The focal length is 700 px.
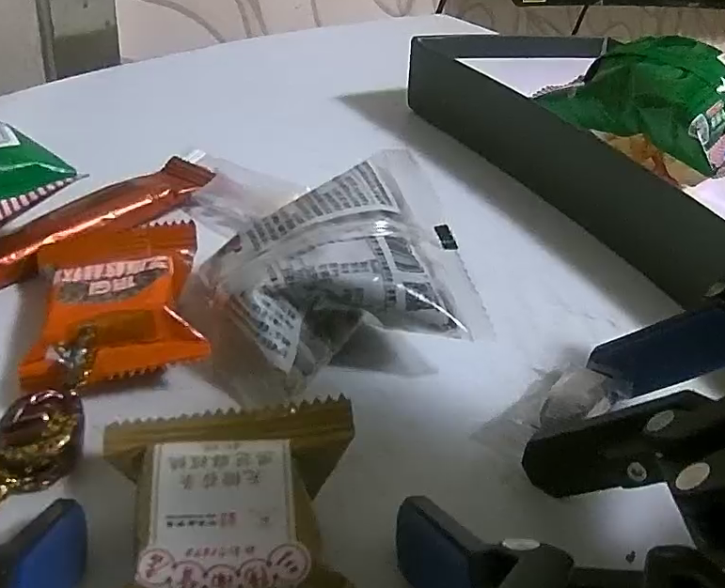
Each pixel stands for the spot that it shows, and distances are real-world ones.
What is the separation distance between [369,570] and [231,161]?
214 mm

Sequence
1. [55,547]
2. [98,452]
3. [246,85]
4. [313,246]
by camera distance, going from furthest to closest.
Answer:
[246,85], [313,246], [98,452], [55,547]

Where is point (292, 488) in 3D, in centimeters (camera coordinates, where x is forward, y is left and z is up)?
(13.6, 1.3, -3.9)

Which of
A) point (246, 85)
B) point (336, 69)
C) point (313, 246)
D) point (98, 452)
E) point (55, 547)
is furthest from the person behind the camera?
point (336, 69)

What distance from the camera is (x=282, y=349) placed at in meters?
0.188

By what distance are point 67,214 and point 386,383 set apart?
0.441 ft

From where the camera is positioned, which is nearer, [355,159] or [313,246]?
[313,246]

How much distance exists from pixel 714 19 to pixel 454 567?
1.411 meters

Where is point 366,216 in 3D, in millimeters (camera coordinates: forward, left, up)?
(209, -1, 23)

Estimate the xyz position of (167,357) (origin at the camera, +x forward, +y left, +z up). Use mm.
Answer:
(186, 53, -17)

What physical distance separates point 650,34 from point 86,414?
1147mm

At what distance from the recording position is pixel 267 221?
0.726ft

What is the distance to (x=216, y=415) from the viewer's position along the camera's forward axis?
0.504 ft

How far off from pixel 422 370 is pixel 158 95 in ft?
0.842

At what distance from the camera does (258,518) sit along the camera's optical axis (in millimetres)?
129

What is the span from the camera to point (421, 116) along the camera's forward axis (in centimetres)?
37.6

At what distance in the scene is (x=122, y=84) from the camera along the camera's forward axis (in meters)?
0.396

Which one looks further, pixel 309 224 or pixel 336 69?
pixel 336 69

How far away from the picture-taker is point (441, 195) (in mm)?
304

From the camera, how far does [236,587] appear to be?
0.123m

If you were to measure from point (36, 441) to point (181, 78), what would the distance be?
305 mm

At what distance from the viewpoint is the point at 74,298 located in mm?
192

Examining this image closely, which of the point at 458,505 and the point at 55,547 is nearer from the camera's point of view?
the point at 55,547
